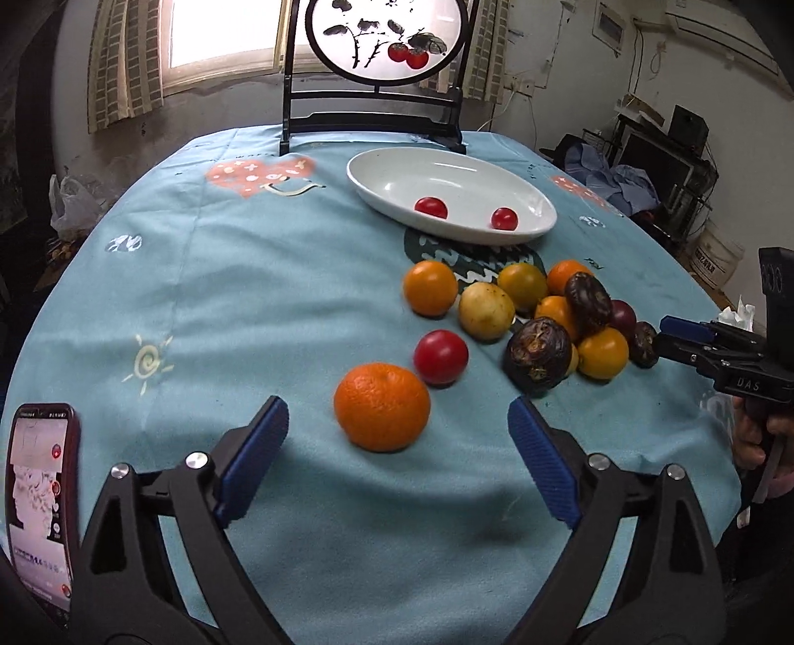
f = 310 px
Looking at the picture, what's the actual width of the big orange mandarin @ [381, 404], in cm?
4.3 centimeters
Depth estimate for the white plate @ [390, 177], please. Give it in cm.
37.6 centimeters
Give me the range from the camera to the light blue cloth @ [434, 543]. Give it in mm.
107 millimeters
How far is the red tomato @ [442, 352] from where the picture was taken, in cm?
16.2 centimeters
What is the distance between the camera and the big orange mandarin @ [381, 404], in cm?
12.4 centimeters
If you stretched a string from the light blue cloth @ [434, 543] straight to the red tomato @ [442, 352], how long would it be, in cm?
9.8 centimeters
